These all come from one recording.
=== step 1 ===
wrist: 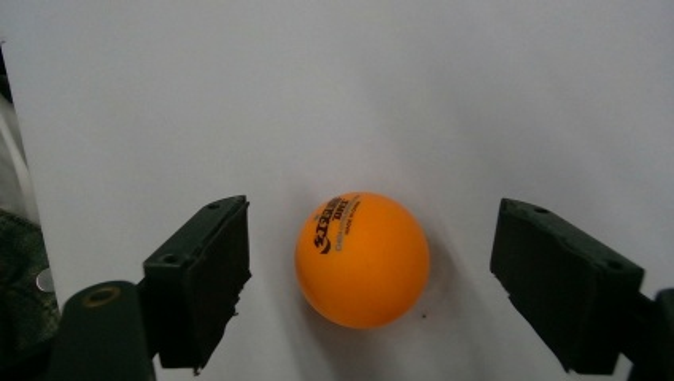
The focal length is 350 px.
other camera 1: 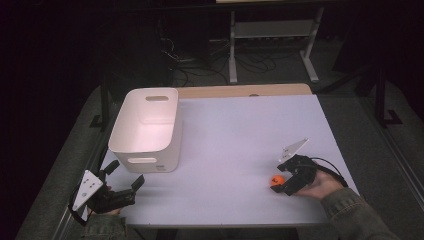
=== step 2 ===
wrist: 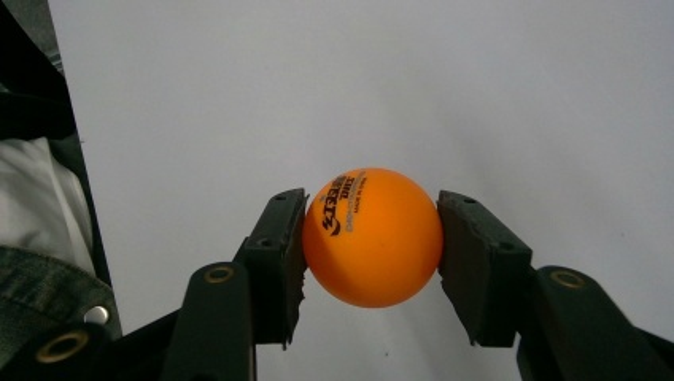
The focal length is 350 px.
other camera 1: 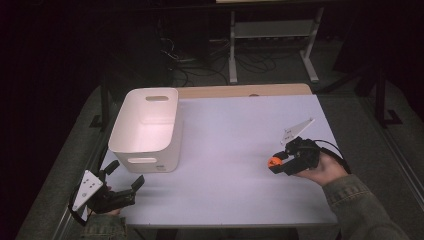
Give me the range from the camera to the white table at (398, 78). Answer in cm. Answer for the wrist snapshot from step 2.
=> ~21.7 cm
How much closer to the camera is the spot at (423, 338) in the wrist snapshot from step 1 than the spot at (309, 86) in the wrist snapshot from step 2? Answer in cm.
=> 10.4 cm
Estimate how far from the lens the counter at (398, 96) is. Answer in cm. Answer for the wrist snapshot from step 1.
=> ~14.2 cm
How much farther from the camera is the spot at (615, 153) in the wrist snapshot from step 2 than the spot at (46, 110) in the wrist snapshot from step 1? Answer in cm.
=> 3.3 cm
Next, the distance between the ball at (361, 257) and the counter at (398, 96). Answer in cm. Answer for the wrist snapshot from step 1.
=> ~7.8 cm
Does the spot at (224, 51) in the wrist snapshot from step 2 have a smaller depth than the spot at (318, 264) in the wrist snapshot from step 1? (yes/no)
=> no
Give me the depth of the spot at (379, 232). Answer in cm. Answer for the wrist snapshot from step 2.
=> ~8.0 cm
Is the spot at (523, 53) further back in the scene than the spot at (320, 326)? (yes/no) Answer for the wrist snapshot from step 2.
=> yes
